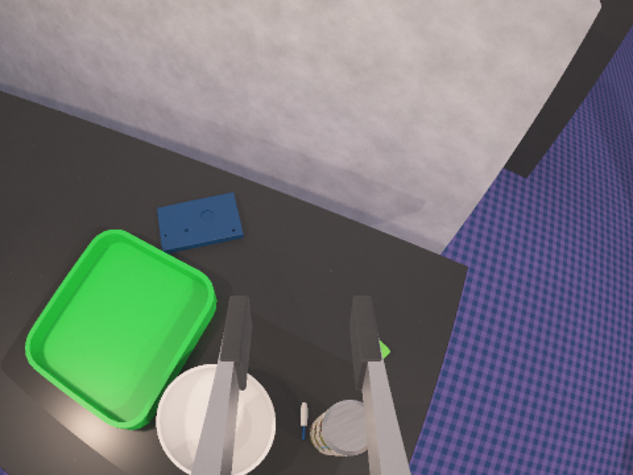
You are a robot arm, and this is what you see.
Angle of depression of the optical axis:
61 deg
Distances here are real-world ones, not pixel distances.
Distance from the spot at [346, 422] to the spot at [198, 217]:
36 cm
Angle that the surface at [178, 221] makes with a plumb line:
90 deg
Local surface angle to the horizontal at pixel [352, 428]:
0 deg
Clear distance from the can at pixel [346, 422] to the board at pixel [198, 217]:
26 cm
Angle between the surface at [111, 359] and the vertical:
90 deg
